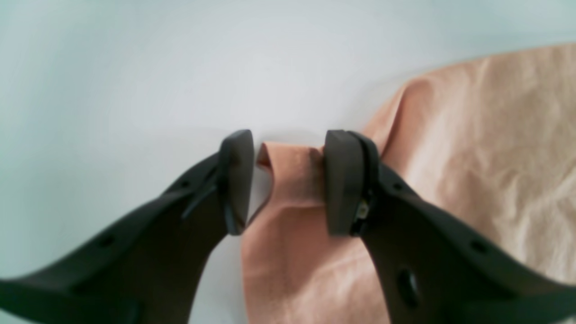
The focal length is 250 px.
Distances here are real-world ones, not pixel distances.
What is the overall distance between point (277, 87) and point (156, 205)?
7.9 centimetres

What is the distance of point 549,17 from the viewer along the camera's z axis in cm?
11.9

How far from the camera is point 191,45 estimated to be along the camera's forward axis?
0.405ft

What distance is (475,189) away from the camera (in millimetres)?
123

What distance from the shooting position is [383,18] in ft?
0.397

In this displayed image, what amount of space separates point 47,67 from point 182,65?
0.244ft

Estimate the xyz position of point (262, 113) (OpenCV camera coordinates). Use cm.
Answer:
(-1.5, -2.5, 12.1)

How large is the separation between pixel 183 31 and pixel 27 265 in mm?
143

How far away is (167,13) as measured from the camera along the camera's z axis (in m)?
0.125

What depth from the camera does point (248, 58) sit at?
122mm

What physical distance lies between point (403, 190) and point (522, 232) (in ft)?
0.306

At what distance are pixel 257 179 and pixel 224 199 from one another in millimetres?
38

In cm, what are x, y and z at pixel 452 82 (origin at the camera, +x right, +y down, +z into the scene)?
(7.9, -4.1, 12.1)

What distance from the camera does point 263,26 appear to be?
4.83 inches

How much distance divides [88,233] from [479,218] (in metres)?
0.196

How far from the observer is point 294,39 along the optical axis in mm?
122

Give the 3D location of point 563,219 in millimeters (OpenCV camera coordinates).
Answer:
(134, 27, 118)

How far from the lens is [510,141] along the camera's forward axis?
0.123 m
